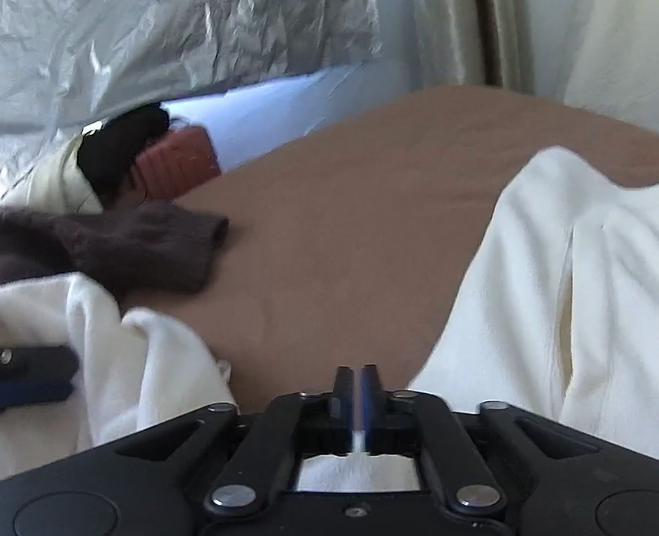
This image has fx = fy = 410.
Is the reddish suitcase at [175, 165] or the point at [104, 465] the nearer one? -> I'd say the point at [104, 465].
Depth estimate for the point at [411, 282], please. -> Roughly 0.316 m.
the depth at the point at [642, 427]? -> Approximately 0.137 m.
